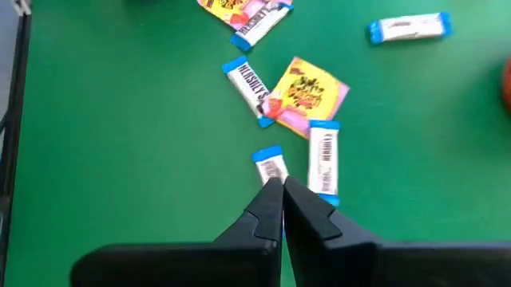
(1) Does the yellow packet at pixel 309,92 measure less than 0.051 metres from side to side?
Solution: No
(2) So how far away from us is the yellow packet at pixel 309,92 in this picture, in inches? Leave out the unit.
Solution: 11.7
